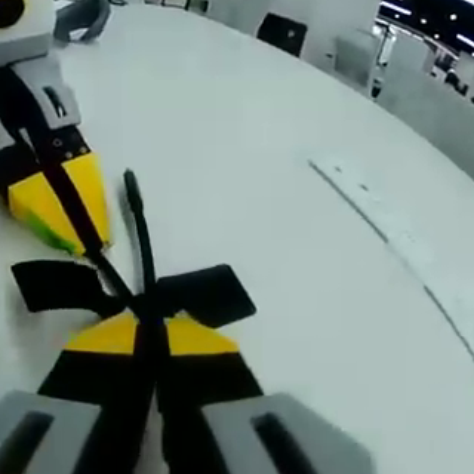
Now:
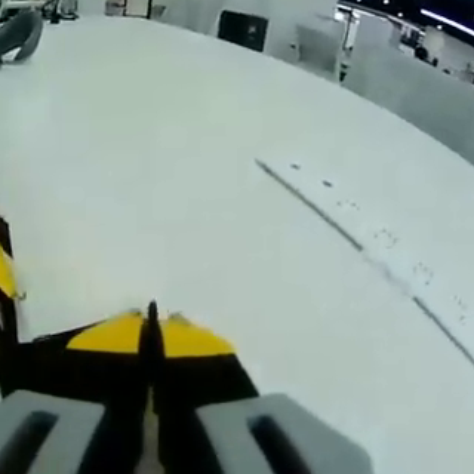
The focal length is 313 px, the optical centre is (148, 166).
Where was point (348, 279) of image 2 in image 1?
[378, 262]
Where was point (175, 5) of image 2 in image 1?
[217, 0]
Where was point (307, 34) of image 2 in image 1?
[344, 46]
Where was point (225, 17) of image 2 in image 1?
[268, 19]
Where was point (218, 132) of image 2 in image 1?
[274, 131]
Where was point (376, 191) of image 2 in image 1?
[401, 200]
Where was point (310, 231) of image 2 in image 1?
[350, 222]
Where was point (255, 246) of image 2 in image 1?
[311, 227]
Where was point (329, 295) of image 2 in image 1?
[365, 271]
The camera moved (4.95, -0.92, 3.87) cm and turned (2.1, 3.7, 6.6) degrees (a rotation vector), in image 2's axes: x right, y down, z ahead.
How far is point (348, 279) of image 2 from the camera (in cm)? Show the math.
Match in image 1: (378, 262)
Lens distortion: too large to triangulate
Depth ≈ 15.8 cm
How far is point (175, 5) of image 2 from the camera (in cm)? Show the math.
Match in image 1: (217, 0)
Lens distortion: too large to triangulate
Depth ≈ 145.1 cm
